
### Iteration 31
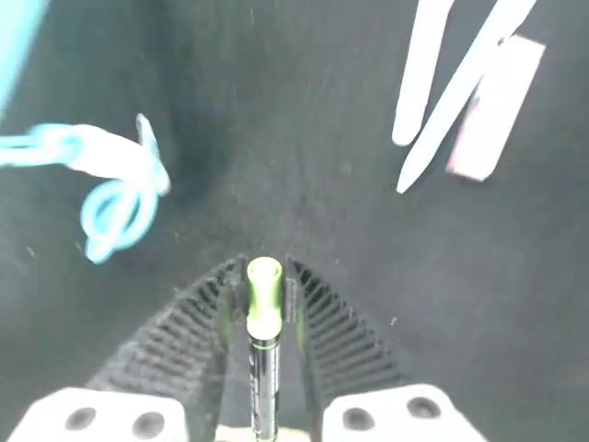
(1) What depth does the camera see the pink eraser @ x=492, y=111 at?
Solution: approx. 7.9 inches
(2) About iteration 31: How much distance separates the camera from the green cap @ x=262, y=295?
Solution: approx. 4.9 inches
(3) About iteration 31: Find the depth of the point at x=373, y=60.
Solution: approx. 7.9 inches

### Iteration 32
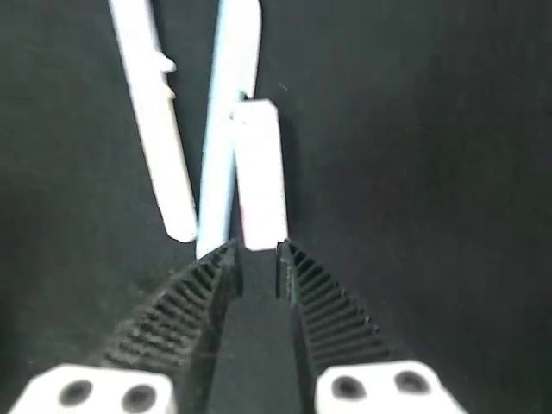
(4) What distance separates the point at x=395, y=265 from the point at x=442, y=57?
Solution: approx. 3.7 inches
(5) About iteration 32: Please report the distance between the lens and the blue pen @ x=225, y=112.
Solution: approx. 6.4 inches
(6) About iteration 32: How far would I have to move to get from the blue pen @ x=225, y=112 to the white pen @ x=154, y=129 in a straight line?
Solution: approx. 1.2 inches
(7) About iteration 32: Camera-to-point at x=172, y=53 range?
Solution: approx. 6.8 inches
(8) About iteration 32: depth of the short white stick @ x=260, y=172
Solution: approx. 6.1 inches
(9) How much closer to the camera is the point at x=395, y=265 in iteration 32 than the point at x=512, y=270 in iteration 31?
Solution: 2.1 inches
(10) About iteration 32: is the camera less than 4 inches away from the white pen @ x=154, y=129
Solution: no
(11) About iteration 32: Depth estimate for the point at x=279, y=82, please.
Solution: approx. 6.8 inches
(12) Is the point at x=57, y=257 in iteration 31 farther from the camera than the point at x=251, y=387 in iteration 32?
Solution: yes
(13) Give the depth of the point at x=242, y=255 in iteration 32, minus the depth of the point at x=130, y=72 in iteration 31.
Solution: -1.2 inches
